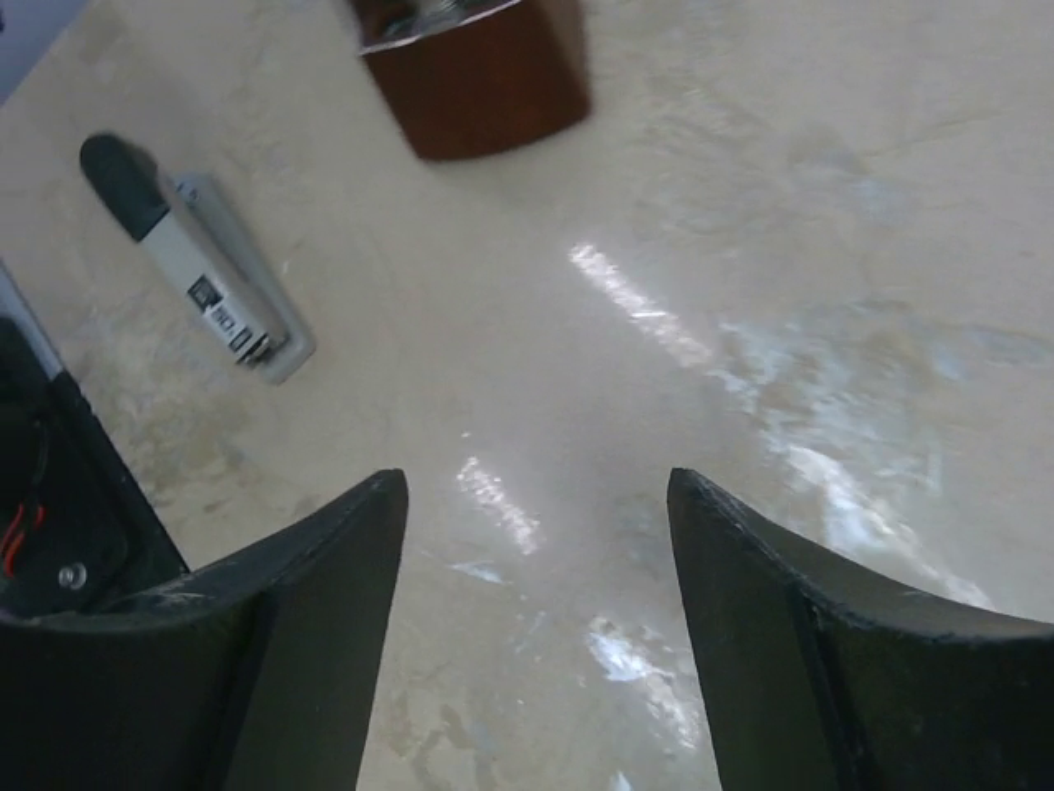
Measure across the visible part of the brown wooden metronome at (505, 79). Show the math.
Real size ≈ 9.3 cm
Edges: (374, 79), (587, 79)
Size in the image = 587 - 374 = 213 px
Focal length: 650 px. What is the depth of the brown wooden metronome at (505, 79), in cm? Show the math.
Distance from the camera = focal length × real size / size in the image = 650 × 9.3 / 213 = 28.4 cm
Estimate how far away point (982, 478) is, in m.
0.231
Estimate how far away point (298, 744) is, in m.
0.087
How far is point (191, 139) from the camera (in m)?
0.385
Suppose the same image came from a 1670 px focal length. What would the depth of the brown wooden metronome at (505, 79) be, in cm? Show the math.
Distance from the camera = focal length × real size / size in the image = 1670 × 9.3 / 213 = 72.9 cm
